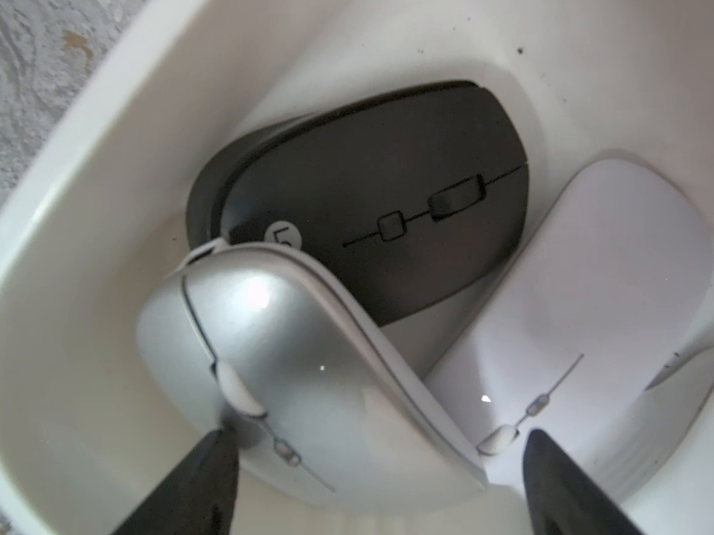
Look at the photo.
### Is the slim silver mouse near (267, 353) on the gripper's right or left side?
Left

### Determine the left-right offset of the black mouse near (389, 183) from the fingertips. Measure in cm.
Right by 0.1 cm

### As viewed from the wrist camera, by how much is the slim silver mouse near (267, 353) above or below the gripper's line, in cm?
Up by 2.6 cm

